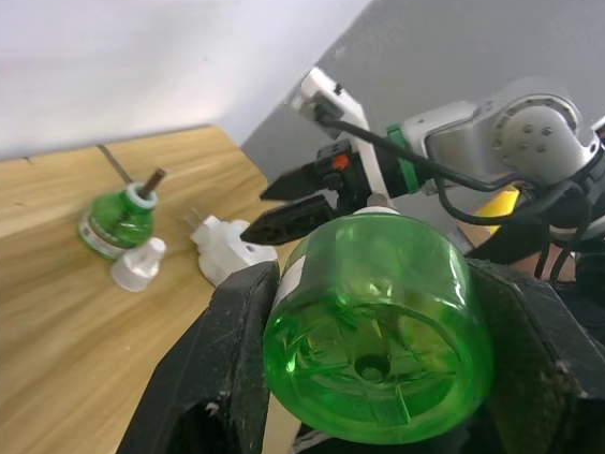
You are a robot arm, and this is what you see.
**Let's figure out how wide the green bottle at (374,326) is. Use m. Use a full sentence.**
The green bottle at (374,326) has a width of 0.039 m.

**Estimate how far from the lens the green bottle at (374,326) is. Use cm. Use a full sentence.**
The camera is separated from the green bottle at (374,326) by 7.5 cm.

